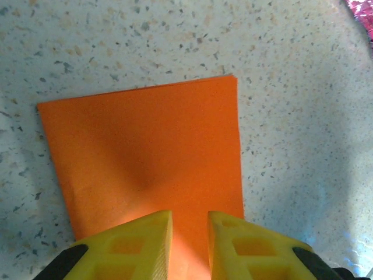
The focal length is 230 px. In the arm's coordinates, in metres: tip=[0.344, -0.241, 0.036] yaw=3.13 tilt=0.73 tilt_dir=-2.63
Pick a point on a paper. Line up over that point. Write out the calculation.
Paper: at (146, 147)
Going straight down, the gripper lands at: (160, 204)
Offset right in the image ≈ -0.007 m
Offset up in the image ≈ 0.029 m
Image right, in the arm's axes = (cos(yaw), sin(yaw)) = (cos(3.13), sin(3.13)) = (-1.000, 0.012)
Image up, in the arm's axes = (-sin(yaw), cos(yaw)) = (-0.012, -1.000)
Move = offset right · image right + offset up · image up = -0.007 · (-1.000, 0.012) + 0.029 · (-0.012, -1.000) = (0.007, -0.029) m
Goal = tip + move = (0.344, -0.241) + (0.007, -0.029) = (0.351, -0.270) m
Length of the move = √(0.007² + (-0.029)²) = 0.030 m
Lined up before moving (within 0.02 m)? 0.030 ≥ 0.02, so no
